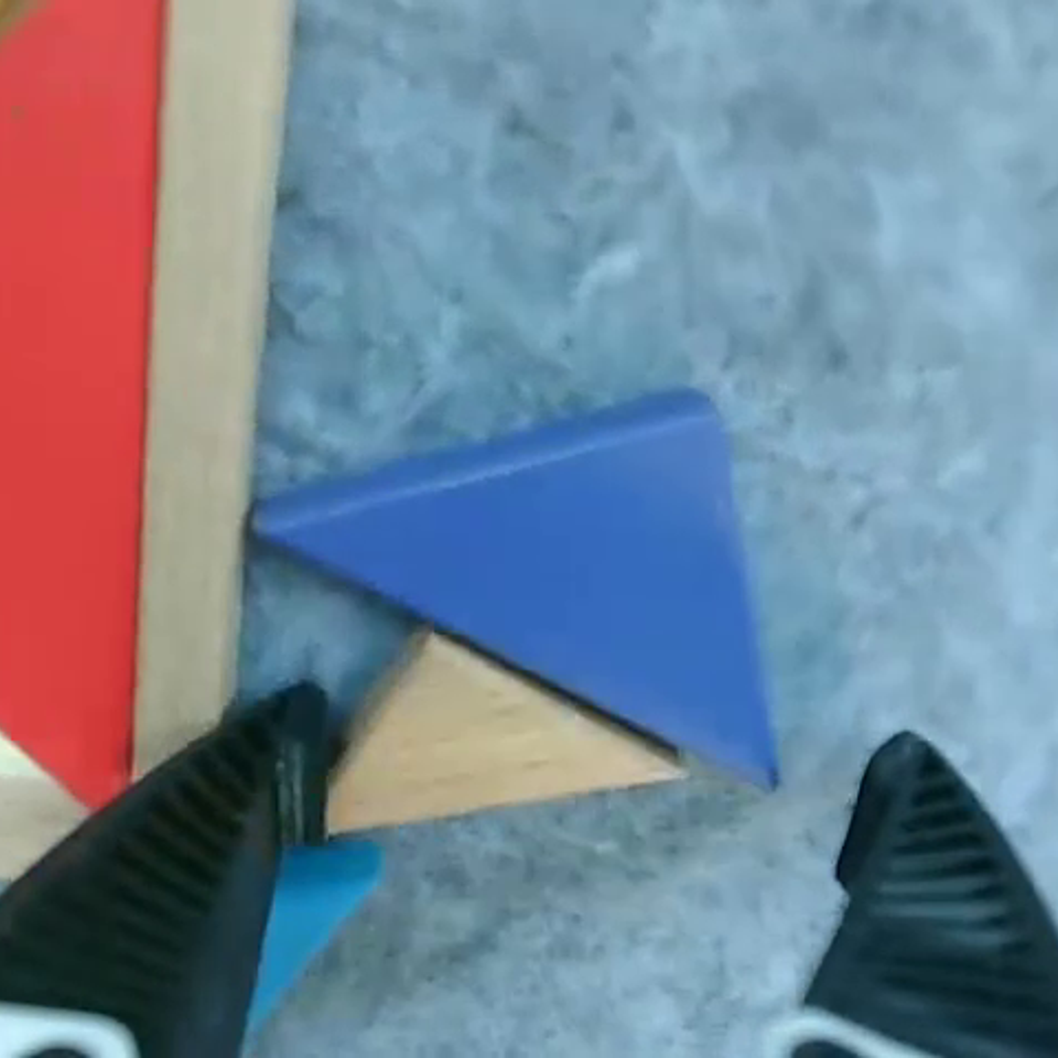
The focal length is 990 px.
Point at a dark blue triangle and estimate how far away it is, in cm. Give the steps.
Position in the image: (571, 545)
Edge pixels: (507, 663), (637, 402)
Size in the image = sqrt((637 - 507)^2 + (663 - 402)^2) = 292 px
Physical size ≈ 3.0 cm
Distance from the camera = focal length * physical size / size in the image = 990 * 3.0 / 292 = 10.2 cm
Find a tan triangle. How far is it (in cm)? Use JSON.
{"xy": [459, 737], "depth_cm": 11.1}
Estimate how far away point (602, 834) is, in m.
0.128
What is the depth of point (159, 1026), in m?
0.077
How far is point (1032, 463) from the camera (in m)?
0.105
